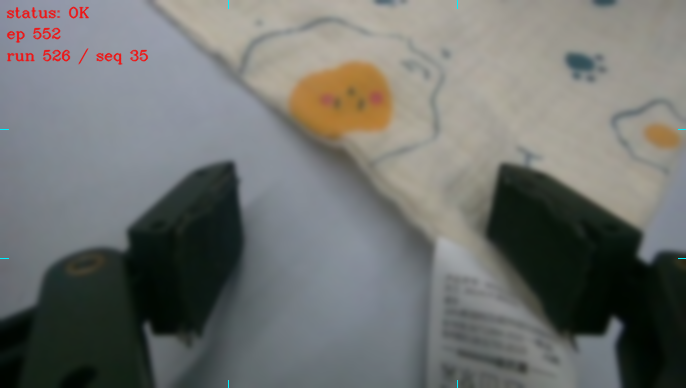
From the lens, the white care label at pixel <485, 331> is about 7.7 centimeters away.
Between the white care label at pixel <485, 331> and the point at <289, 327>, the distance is 4.9 centimeters.
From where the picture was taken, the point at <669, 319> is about 5.4 centimeters away.
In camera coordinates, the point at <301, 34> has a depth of 14.2 centimeters.
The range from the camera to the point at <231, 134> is 12.1 centimeters.
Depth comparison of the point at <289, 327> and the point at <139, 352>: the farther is the point at <289, 327>.
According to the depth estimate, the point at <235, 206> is 8.7 centimeters from the camera.
